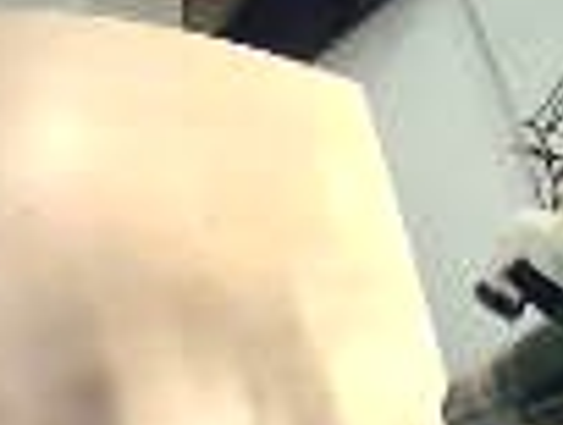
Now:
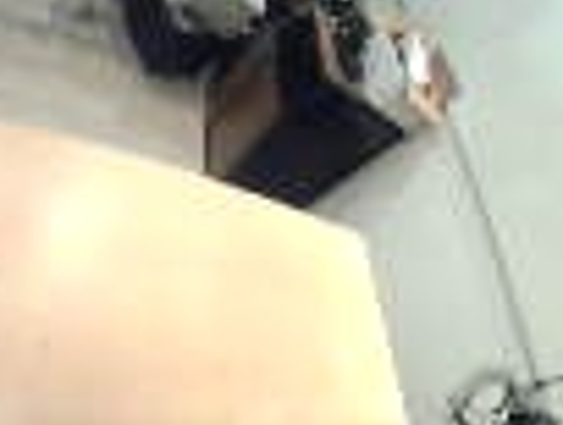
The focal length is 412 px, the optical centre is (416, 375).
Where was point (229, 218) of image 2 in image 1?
[214, 72]
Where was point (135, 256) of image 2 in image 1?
[116, 120]
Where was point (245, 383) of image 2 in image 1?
[246, 239]
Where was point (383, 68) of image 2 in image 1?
out of view
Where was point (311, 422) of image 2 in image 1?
[319, 277]
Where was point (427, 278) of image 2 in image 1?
[435, 135]
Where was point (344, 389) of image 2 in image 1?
[352, 243]
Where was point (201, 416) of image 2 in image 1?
[202, 275]
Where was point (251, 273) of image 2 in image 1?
[242, 126]
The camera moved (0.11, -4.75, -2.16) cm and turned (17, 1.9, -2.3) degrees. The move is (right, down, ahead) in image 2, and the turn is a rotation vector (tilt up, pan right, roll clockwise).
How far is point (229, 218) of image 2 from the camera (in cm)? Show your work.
In image 1: (214, 72)
Lens distortion: too large to triangulate
Depth by eye ≈ 61.1 cm
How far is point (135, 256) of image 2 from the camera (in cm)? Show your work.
In image 1: (116, 120)
Lens distortion: too large to triangulate
Depth by eye ≈ 46.2 cm
